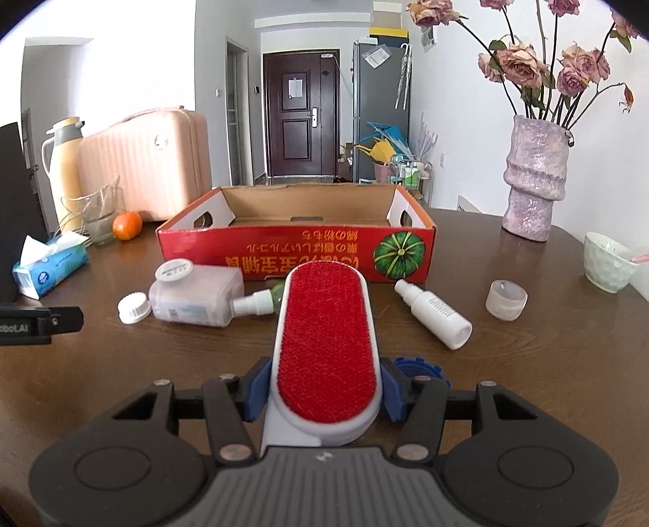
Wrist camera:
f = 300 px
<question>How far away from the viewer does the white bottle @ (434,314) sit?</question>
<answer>260mm.</answer>
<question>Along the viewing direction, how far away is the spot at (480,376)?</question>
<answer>It's 223mm away.</answer>
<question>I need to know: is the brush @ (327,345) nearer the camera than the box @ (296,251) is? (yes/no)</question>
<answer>Yes.</answer>
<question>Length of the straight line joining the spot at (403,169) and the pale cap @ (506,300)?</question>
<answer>Roughly 1767mm in a straight line.</answer>
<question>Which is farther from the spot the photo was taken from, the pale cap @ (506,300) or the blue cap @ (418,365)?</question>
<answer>It's the pale cap.</answer>
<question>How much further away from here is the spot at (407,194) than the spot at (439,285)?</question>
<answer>Approximately 88mm.</answer>
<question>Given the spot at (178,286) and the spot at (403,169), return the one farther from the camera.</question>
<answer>The spot at (403,169) lies farther out.</answer>
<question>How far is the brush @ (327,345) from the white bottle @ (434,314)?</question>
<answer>Estimated: 157mm.</answer>
